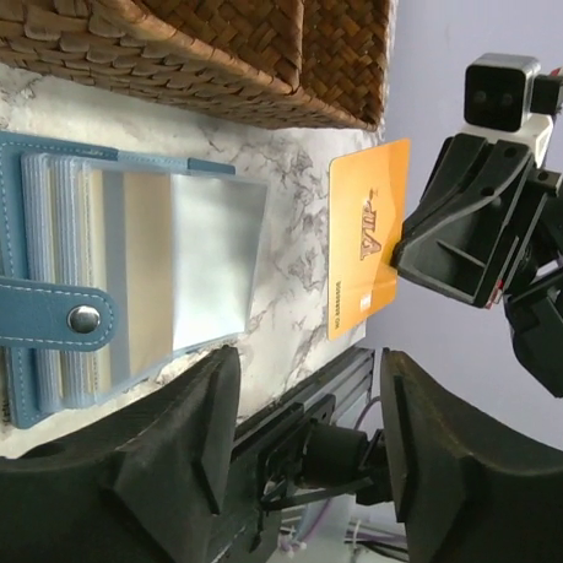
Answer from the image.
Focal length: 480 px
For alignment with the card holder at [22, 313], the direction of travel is left.
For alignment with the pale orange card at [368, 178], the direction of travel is right.
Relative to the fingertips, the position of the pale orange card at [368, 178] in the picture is higher.
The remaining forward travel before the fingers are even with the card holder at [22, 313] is 1 centimetre.
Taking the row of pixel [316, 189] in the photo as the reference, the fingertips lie below it.
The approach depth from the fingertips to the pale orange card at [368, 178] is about 9 centimetres.
